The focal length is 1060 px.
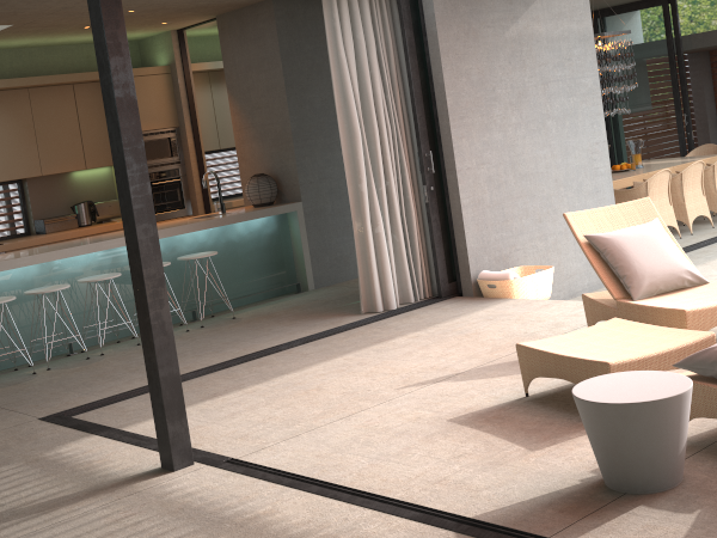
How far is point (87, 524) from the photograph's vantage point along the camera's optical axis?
187 inches

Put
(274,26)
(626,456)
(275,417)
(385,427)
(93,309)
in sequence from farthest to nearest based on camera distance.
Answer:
(274,26) > (93,309) > (275,417) > (385,427) > (626,456)

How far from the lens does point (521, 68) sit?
31.3 ft

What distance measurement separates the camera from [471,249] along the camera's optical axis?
29.8 ft

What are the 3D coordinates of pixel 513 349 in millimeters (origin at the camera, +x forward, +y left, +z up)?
(6994, -1012, -524)

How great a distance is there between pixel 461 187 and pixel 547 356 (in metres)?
3.62

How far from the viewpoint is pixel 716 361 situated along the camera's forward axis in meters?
4.59

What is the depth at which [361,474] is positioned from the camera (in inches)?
195

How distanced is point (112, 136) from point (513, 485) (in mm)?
2510

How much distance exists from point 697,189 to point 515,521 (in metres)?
9.60

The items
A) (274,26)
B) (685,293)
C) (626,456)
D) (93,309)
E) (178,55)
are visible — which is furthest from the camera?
(178,55)

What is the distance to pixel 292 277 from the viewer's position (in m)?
10.8

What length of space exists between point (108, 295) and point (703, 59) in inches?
596

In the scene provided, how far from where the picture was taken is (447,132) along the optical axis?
353 inches

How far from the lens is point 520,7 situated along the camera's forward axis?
31.3 ft

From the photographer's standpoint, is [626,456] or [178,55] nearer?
[626,456]

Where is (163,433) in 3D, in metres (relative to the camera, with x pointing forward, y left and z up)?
(5.34, 0.98, -0.82)

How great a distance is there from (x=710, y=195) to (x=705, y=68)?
27.3ft

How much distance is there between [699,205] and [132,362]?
765 cm

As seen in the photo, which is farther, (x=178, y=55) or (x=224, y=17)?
(x=178, y=55)

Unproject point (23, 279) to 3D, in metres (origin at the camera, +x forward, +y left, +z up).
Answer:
(8.86, 2.83, -0.08)

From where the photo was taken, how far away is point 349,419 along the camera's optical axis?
591 centimetres

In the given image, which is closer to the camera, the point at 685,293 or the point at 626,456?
the point at 626,456
